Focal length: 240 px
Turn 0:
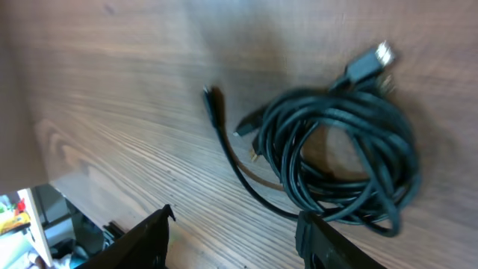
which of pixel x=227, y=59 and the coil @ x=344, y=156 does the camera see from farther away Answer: Pixel x=227, y=59.
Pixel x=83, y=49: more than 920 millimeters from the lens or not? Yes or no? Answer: No.
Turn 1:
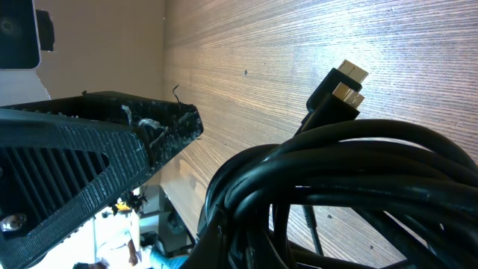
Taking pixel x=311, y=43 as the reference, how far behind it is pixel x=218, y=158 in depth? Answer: 224 millimeters.
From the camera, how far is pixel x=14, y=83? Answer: 125 millimeters.
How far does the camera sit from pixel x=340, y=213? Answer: 280 millimeters.
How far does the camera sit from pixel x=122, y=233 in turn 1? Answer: 2404 millimeters.
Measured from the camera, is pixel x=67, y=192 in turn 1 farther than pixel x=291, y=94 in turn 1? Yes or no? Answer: No.
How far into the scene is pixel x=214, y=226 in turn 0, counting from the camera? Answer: 308 millimeters.
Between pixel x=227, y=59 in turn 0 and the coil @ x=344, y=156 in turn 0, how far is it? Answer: 133 millimeters.
